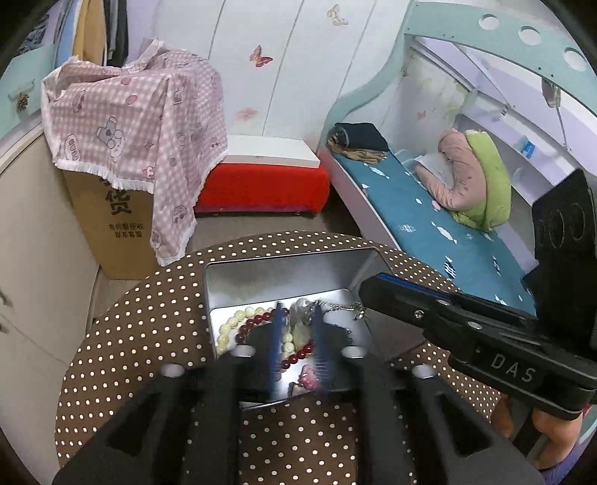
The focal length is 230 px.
The depth of the red bench @ (261, 186) is 1.156 m.
The depth of the brown dotted table @ (141, 320) is 0.161 m.
The depth of the blue sheet @ (428, 223) is 0.999 m.
The depth of the spot at (194, 236) is 1.117 m.
The depth of the silver metal tin @ (238, 276) is 0.160 m.
The depth of the cardboard box @ (115, 223) is 0.637 m.
Measured from the camera, the pink checked cloth @ (141, 104) is 0.374 m away.
